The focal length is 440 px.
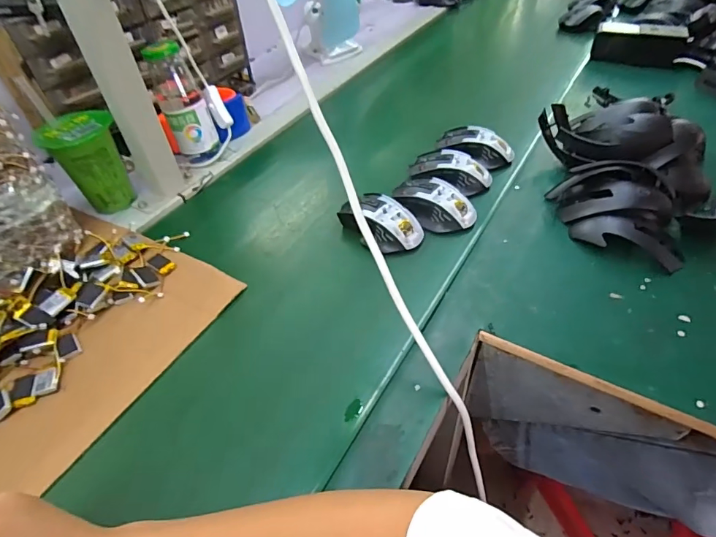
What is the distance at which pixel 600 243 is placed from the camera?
0.510 metres

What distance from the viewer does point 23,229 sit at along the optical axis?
0.522 meters

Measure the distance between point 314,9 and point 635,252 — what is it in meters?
0.891

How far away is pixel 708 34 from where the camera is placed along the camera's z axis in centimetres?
91.2

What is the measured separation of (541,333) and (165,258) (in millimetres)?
449

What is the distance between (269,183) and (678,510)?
0.738m

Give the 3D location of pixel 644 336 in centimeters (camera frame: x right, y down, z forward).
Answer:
(29.0, 6.9, 43.5)

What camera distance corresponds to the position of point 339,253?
57.0 centimetres

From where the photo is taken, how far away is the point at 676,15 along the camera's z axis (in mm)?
1012

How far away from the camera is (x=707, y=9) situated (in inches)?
36.15

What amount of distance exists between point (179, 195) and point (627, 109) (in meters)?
0.661

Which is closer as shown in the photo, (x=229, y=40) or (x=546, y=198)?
(x=546, y=198)

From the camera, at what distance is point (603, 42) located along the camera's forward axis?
2.994 feet

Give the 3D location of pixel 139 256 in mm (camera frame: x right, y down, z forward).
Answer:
(-276, -14, 567)

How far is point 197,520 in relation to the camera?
0.943 feet

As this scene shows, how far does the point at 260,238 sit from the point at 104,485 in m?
0.333

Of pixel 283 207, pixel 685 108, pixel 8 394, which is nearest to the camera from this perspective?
pixel 8 394

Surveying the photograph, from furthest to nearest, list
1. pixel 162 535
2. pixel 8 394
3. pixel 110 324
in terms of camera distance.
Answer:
1. pixel 110 324
2. pixel 8 394
3. pixel 162 535

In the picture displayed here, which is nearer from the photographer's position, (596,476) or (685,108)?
(596,476)

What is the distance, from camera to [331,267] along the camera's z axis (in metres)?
0.555

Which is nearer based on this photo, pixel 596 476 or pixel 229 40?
pixel 596 476

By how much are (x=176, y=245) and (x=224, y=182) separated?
161 mm

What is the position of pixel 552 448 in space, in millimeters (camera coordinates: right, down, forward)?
(313, 290, 690)
